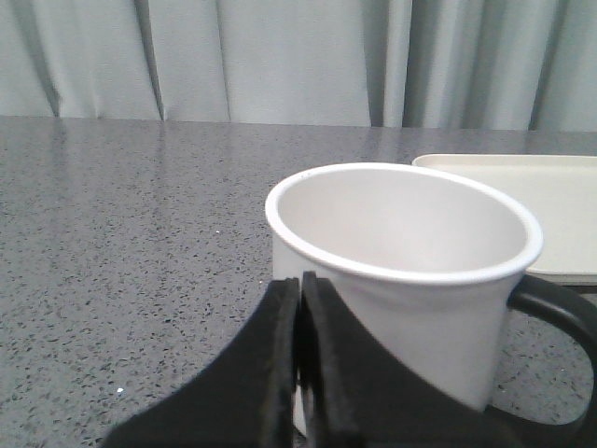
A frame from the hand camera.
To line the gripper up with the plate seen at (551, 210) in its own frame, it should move 8.1 in right and 2.5 in down.
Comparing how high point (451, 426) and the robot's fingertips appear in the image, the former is lower.
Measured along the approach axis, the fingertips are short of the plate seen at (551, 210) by 9.8 in.
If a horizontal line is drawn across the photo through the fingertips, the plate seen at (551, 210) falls above it.
